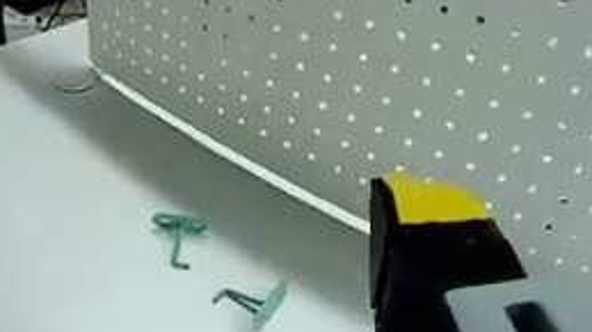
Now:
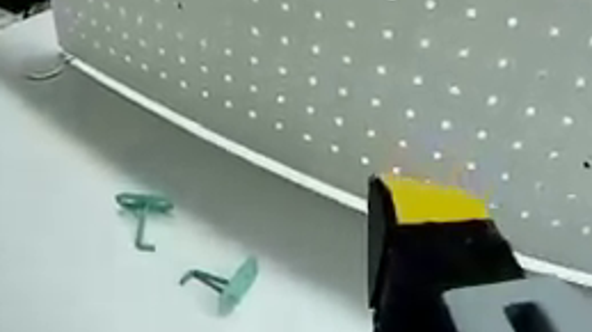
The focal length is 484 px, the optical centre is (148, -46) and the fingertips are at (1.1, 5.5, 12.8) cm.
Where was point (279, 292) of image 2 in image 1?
[309, 315]
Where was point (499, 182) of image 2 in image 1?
[512, 220]
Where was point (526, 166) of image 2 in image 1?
[538, 207]
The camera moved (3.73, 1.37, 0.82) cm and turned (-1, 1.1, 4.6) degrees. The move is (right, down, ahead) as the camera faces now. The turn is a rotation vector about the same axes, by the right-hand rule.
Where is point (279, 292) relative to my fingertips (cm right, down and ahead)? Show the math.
Same point in image 1: (309, 315)
Lens distortion: too large to triangulate
Depth by eye ≈ 25.1 cm
Right of the camera ≈ 8.5 cm
Down from the camera ≈ 22.0 cm
From the fingertips = (right, down, depth) - fingertips = (8.5, 22.0, 25.1) - (1.1, 5.5, 12.8) = (7.4, 16.5, 12.3) cm
Between the fingers? no
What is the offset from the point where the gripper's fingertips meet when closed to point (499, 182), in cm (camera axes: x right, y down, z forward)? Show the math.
Same point in image 1: (512, 220)
Lens distortion: too large to triangulate
Depth by eye ≈ 22.3 cm
Right of the camera ≈ 22.5 cm
Down from the camera ≈ 14.5 cm
From the fingertips = (right, down, depth) - fingertips = (22.5, 14.5, 22.3) - (1.1, 5.5, 12.8) = (21.4, 9.0, 9.5) cm
Between the fingers? no
